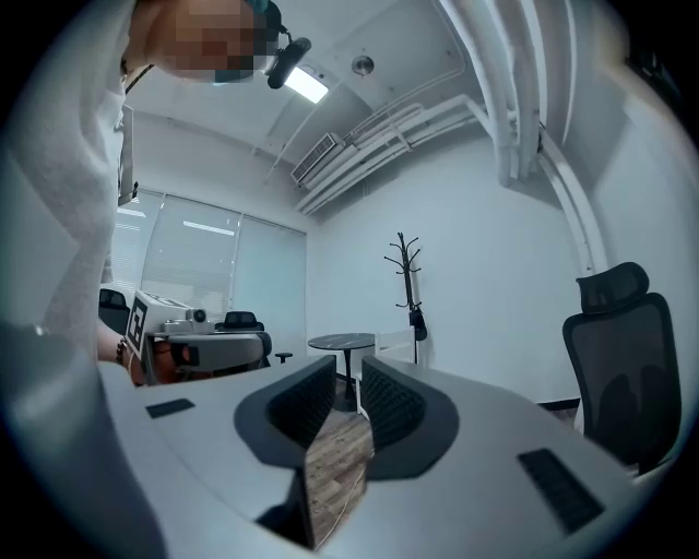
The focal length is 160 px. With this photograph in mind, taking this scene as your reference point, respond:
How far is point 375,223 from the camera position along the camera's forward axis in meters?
2.030

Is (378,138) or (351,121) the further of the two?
(351,121)

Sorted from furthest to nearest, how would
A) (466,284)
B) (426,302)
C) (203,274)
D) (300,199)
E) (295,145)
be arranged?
(300,199) > (295,145) > (203,274) > (426,302) > (466,284)

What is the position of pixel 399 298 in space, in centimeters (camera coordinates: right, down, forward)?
(51.5, 26.2, 165.7)

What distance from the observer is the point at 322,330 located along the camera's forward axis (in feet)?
7.825

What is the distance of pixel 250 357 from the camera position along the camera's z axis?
0.121m

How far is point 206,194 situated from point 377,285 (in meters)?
2.531

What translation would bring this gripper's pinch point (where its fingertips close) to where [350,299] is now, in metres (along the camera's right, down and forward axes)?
(0.012, 0.290, 2.009)

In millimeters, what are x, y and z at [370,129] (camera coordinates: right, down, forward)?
(255, -1742, 1603)

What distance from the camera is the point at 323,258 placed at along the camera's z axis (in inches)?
104.54

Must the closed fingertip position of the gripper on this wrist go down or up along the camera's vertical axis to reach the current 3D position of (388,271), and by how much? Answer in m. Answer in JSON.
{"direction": "up", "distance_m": 0.076}

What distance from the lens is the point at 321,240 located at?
2.784 m

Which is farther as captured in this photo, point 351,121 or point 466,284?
point 351,121

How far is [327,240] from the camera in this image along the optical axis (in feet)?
8.775

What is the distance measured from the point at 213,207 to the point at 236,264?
845mm

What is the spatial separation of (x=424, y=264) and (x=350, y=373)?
1398mm

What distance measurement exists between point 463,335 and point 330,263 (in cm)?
195.5

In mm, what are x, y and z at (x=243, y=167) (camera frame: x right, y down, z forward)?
(-1666, -1655, 2039)

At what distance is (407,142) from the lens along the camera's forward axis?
1.439 meters

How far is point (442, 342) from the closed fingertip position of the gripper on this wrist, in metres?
1.557

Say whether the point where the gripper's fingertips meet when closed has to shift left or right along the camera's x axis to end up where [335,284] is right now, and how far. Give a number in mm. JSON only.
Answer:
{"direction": "left", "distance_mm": 192}

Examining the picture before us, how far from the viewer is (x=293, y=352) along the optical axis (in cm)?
223.1

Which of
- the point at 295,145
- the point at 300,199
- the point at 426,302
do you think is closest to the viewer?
the point at 426,302

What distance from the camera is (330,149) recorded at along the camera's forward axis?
1658 mm

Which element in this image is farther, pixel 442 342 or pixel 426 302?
pixel 426 302

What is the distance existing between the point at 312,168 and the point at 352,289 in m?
1.723

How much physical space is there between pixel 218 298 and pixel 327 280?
1503mm
